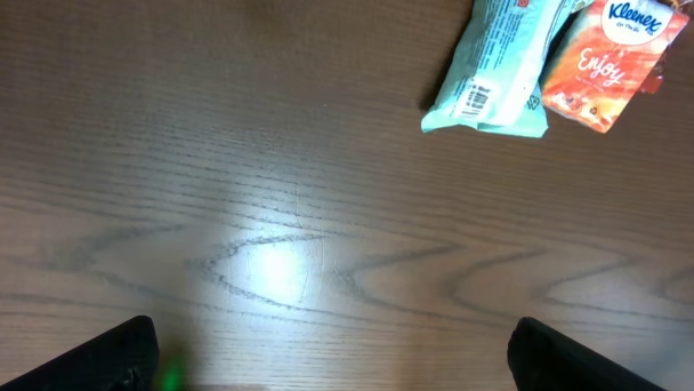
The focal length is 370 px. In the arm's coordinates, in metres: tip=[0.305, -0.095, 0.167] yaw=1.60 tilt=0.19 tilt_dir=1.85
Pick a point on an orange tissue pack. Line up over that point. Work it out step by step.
Orange tissue pack: pixel (603, 63)
Where the gripper would land: (282, 152)
Offset right in the image ≈ 0.197 m
Offset up in the image ≈ 0.062 m
Image right, in the arm's axes = (cos(yaw), sin(yaw)) = (cos(1.60), sin(1.60)) = (-0.029, 1.000)
Image up, in the arm's axes = (-sin(yaw), cos(yaw)) = (-1.000, -0.029)
Move = offset right · image right + offset up · image up = 0.197 · (-0.029, 1.000) + 0.062 · (-1.000, -0.029) = (-0.068, 0.195) m
New position = tip + move = (0.305, -0.095) + (-0.068, 0.195) = (0.237, 0.100) m
Length of the move = √((-0.068)² + 0.195²) = 0.207 m
Lined up to begin with (within 0.02 m)? 0.207 ≥ 0.02, so no
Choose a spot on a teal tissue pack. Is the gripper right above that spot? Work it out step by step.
Teal tissue pack: pixel (494, 57)
Where the gripper would land: (282, 152)
Offset right in the image ≈ 0.122 m
Offset up in the image ≈ 0.064 m
Image right, in the arm's axes = (cos(yaw), sin(yaw)) = (cos(1.60), sin(1.60)) = (-0.029, 1.000)
Image up, in the arm's axes = (-sin(yaw), cos(yaw)) = (-1.000, -0.029)
Move = offset right · image right + offset up · image up = 0.122 · (-0.029, 1.000) + 0.064 · (-1.000, -0.029) = (-0.068, 0.120) m
New position = tip + move = (0.305, -0.095) + (-0.068, 0.120) = (0.237, 0.025) m
Length of the move = √((-0.068)² + 0.120²) = 0.138 m
Lined up (within 0.02 m)? 0.138 ≥ 0.02, so no
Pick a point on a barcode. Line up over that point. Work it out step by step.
Barcode: pixel (479, 100)
Where the gripper would land: (282, 152)
Offset right in the image ≈ 0.119 m
Offset up in the image ≈ 0.040 m
Image right, in the arm's axes = (cos(yaw), sin(yaw)) = (cos(1.60), sin(1.60)) = (-0.029, 1.000)
Image up, in the arm's axes = (-sin(yaw), cos(yaw)) = (-1.000, -0.029)
Move = offset right · image right + offset up · image up = 0.119 · (-0.029, 1.000) + 0.040 · (-1.000, -0.029) = (-0.043, 0.118) m
New position = tip + move = (0.305, -0.095) + (-0.043, 0.118) = (0.262, 0.023) m
Length of the move = √((-0.043)² + 0.118²) = 0.126 m
Lined up to begin with (within 0.02 m)? 0.126 ≥ 0.02, so no
